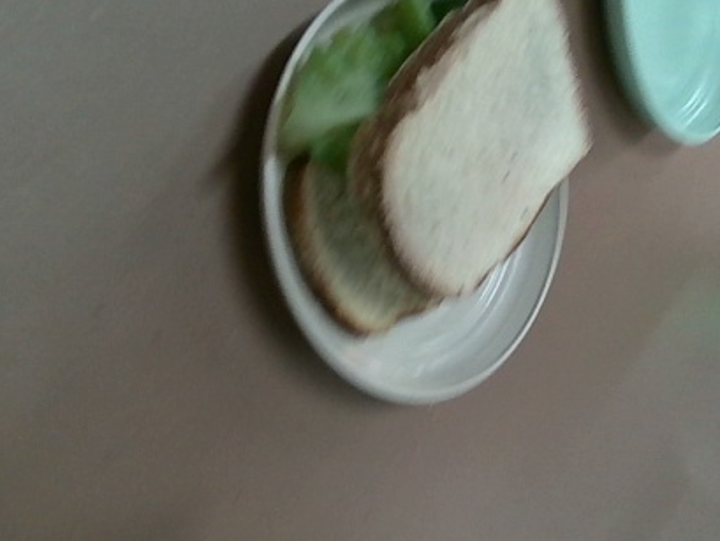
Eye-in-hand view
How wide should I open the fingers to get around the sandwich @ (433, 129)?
5.9 inches

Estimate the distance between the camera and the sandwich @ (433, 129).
10.5 inches

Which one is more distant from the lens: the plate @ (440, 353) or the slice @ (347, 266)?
The plate

